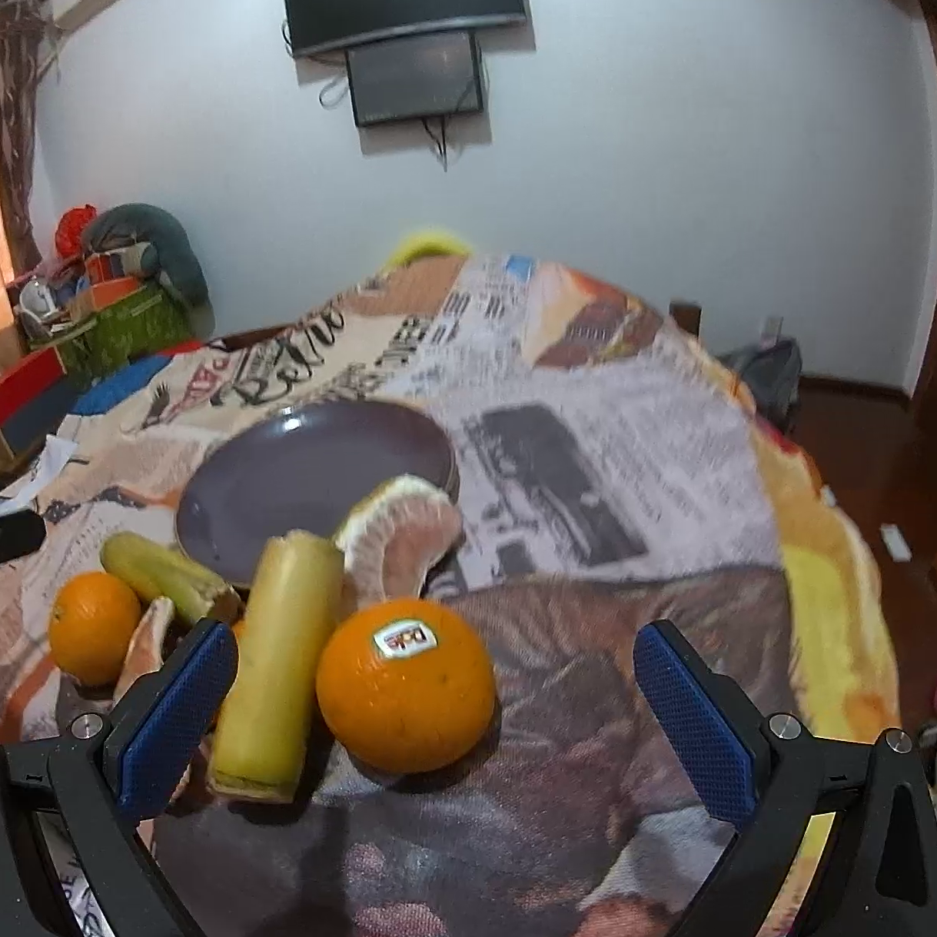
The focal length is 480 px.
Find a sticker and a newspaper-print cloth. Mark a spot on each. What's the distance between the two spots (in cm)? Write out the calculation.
Sticker: at (402, 638), depth: about 15.2 cm
Newspaper-print cloth: at (629, 489), depth: about 29.4 cm
Difference across the image: about 14.7 cm
Depth difference = 29.4 - 15.2 = 14.2 cm
Straight-line distance = sqrt(difference across the image^2 + depth difference^2) = sqrt(14.7^2 + 14.2^2) = 20.4 cm
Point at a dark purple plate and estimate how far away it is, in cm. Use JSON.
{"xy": [300, 468], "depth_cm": 33.9}
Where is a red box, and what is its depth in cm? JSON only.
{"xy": [39, 367], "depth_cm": 84.6}
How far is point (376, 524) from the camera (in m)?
0.23
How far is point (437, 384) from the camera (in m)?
0.46
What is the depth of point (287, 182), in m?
1.30
